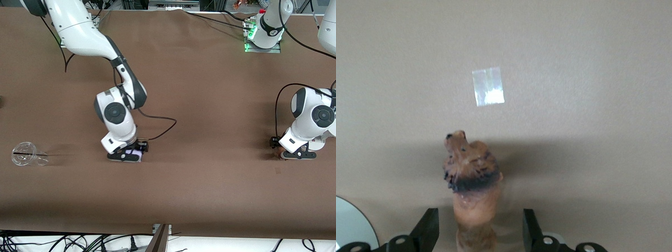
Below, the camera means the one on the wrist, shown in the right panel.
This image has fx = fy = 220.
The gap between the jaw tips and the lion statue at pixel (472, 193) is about 4.9 centimeters.
